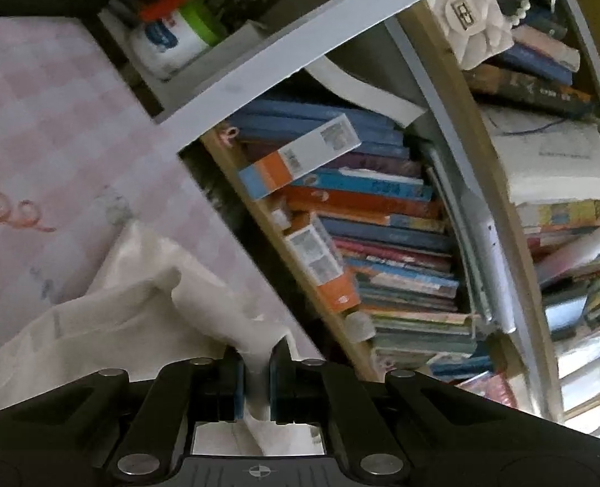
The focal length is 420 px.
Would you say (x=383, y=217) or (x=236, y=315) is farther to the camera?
(x=383, y=217)

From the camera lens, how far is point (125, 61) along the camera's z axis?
45.9 centimetres

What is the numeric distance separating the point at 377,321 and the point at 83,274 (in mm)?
498

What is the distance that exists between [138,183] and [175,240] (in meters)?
0.06

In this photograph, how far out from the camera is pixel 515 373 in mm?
701

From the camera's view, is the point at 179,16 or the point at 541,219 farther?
the point at 541,219

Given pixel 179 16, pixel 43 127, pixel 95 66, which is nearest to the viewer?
pixel 43 127

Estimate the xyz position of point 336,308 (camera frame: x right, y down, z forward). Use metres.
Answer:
(0.052, 0.092, 0.581)

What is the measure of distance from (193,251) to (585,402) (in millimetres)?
833

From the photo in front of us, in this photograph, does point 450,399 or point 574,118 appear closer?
point 450,399

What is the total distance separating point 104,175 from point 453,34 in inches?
15.37

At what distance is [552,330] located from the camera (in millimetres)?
564

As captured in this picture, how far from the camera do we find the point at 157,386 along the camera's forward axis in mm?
84

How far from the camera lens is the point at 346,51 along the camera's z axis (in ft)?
1.94

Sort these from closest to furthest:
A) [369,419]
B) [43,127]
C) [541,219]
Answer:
[369,419]
[43,127]
[541,219]

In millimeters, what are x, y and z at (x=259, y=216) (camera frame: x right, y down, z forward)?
(-49, -34, 505)

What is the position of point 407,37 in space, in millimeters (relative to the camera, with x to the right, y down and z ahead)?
(150, -275, 497)

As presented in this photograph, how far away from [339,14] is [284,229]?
0.903 ft

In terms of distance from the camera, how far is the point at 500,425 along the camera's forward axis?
68 millimetres

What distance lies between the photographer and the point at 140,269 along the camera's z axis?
29.1cm

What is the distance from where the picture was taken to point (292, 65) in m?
0.41

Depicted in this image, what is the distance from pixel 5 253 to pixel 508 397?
2.810ft

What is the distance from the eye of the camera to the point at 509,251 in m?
0.52
